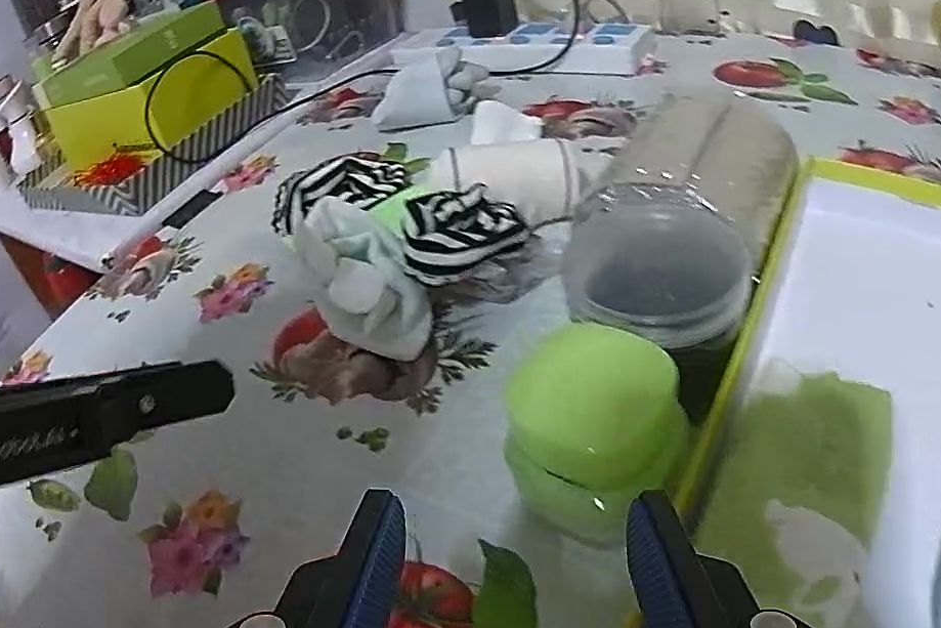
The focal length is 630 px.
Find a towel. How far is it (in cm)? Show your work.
Location: (369, 302)
Endpoints: (320, 199), (401, 361)
Apparent size = √((401 − 320)² + (361 − 199)²) = 181 px
True size ≈ 8.2 cm
Depth = focal length × true size ÷ apparent size = 630 × 8.2 ÷ 181 = 28.5 cm
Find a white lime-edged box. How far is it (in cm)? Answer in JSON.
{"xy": [926, 293], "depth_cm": 25.9}
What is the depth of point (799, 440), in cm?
18.4
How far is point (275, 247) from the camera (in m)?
0.391
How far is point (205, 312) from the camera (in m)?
0.352
